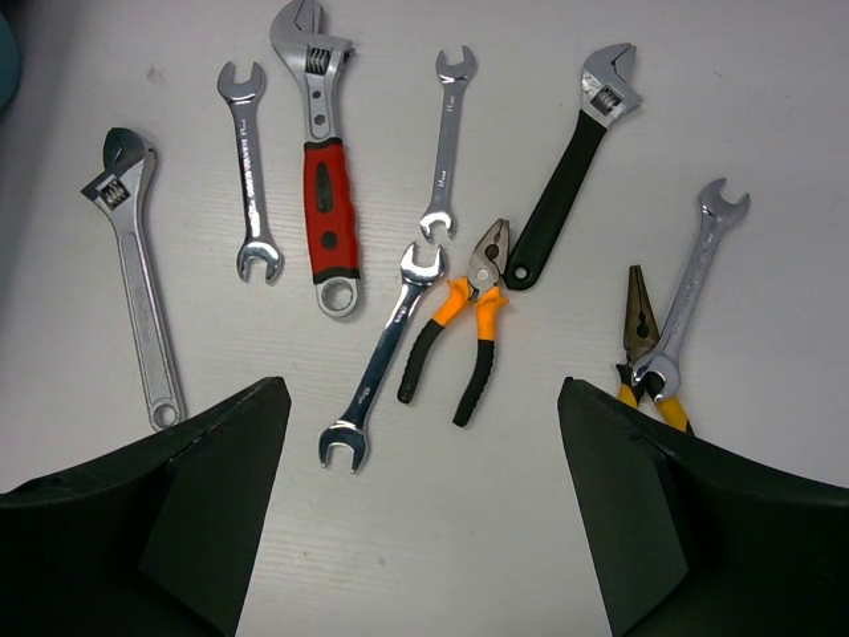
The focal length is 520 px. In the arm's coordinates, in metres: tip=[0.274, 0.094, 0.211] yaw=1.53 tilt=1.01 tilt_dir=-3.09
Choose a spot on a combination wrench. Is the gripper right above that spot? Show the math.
Combination wrench: pixel (388, 360)
Going straight down, the gripper lands at: (467, 392)
Error right in the image ≈ -0.055 m
Error up in the image ≈ 0.022 m
Image right, in the arm's axes = (cos(yaw), sin(yaw)) = (cos(1.53), sin(1.53)) = (0.041, 0.999)
Image up, in the arm's axes = (-sin(yaw), cos(yaw)) = (-0.999, 0.041)
Move = error right · image right + error up · image up = -0.055 · (0.041, 0.999) + 0.022 · (-0.999, 0.041) = (-0.024, -0.054) m
New position = tip + move = (0.274, 0.094) + (-0.024, -0.054) = (0.250, 0.040) m
Length of the move = √((-0.024)² + (-0.054)²) = 0.059 m
Lined up (within 0.02 m)? 0.059 ≥ 0.02, so no
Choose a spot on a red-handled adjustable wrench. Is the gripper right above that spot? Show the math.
Red-handled adjustable wrench: pixel (325, 199)
Going straight down, the gripper lands at: (467, 392)
Error right in the image ≈ -0.099 m
Error up in the image ≈ 0.136 m
Image right, in the arm's axes = (cos(yaw), sin(yaw)) = (cos(1.53), sin(1.53)) = (0.041, 0.999)
Image up, in the arm's axes = (-sin(yaw), cos(yaw)) = (-0.999, 0.041)
Move = error right · image right + error up · image up = -0.099 · (0.041, 0.999) + 0.136 · (-0.999, 0.041) = (-0.140, -0.093) m
New position = tip + move = (0.274, 0.094) + (-0.140, -0.093) = (0.134, 0.001) m
Length of the move = √((-0.140)² + (-0.093)²) = 0.168 m
Lined up (within 0.02 m)? 0.168 ≥ 0.02, so no
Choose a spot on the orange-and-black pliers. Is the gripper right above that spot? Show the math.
Orange-and-black pliers: pixel (487, 316)
Going straight down, the gripper lands at: (467, 392)
Error right in the image ≈ 0.014 m
Error up in the image ≈ 0.050 m
Image right, in the arm's axes = (cos(yaw), sin(yaw)) = (cos(1.53), sin(1.53)) = (0.041, 0.999)
Image up, in the arm's axes = (-sin(yaw), cos(yaw)) = (-0.999, 0.041)
Move = error right · image right + error up · image up = 0.014 · (0.041, 0.999) + 0.050 · (-0.999, 0.041) = (-0.049, 0.016) m
New position = tip + move = (0.274, 0.094) + (-0.049, 0.016) = (0.225, 0.110) m
Length of the move = √((-0.049)² + 0.016²) = 0.052 m
Lined up (within 0.02 m)? 0.052 ≥ 0.02, so no
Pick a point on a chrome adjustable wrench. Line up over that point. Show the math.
Chrome adjustable wrench: pixel (134, 284)
Going straight down, the gripper lands at: (467, 392)
Error right in the image ≈ -0.252 m
Error up in the image ≈ 0.081 m
Image right, in the arm's axes = (cos(yaw), sin(yaw)) = (cos(1.53), sin(1.53)) = (0.041, 0.999)
Image up, in the arm's axes = (-sin(yaw), cos(yaw)) = (-0.999, 0.041)
Move = error right · image right + error up · image up = -0.252 · (0.041, 0.999) + 0.081 · (-0.999, 0.041) = (-0.091, -0.248) m
New position = tip + move = (0.274, 0.094) + (-0.091, -0.248) = (0.183, -0.154) m
Length of the move = √((-0.091)² + (-0.248)²) = 0.264 m
Lined up already (within 0.02 m)? 0.264 ≥ 0.02, so no
